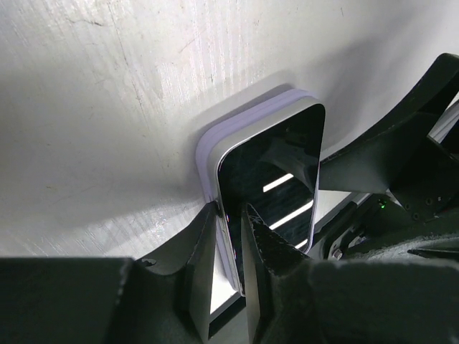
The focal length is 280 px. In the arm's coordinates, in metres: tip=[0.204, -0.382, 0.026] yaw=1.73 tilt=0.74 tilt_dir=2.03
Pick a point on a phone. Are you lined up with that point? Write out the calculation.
Phone: pixel (257, 158)
Where the gripper would land if it went straight down: (228, 208)
Error right in the picture ≈ 0.013 m
Error up in the picture ≈ 0.030 m
Picture right, in the arm's axes = (cos(yaw), sin(yaw)) = (cos(1.73), sin(1.73)) = (-0.159, 0.987)
Picture up, in the arm's axes = (-sin(yaw), cos(yaw)) = (-0.987, -0.159)
Move = error right × picture right + error up × picture up = 0.013 × (-0.159, 0.987) + 0.030 × (-0.987, -0.159) = (-0.032, 0.008) m
Goal = tip + move = (0.204, -0.382) + (-0.032, 0.008) = (0.172, -0.374) m
Length of the move = √((-0.032)² + 0.008²) = 0.033 m
Lined up (within 0.02 m)? 0.033 ≥ 0.02, so no
